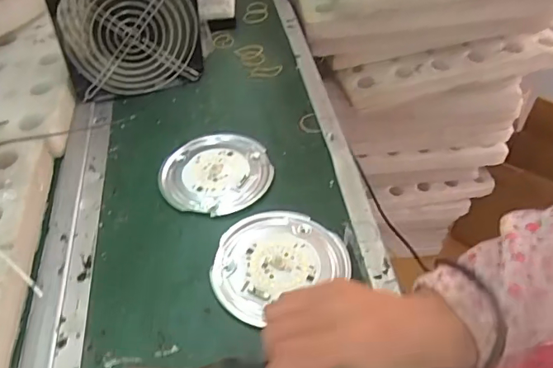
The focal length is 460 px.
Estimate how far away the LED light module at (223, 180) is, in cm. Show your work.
Edges: (158, 175), (274, 175)
Real span ≈ 11.1 cm
Apparent span = 274 - 158 = 116 px
Depth = focal length * real span / apparent span = 460 * 11.1 / 116 = 44.0 cm
